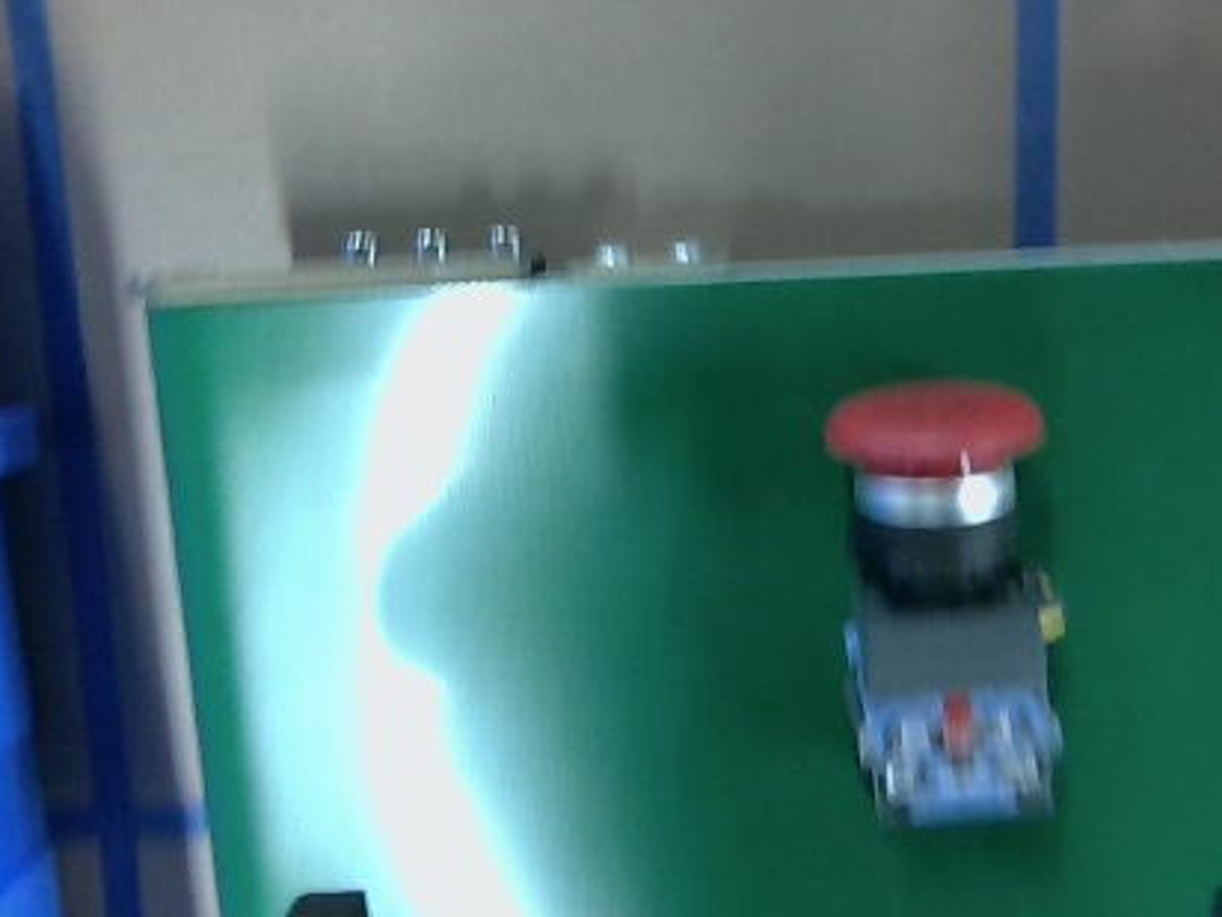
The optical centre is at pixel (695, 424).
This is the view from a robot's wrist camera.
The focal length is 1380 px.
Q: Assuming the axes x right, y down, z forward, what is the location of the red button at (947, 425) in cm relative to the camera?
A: (4.8, 0.0, 26.2)
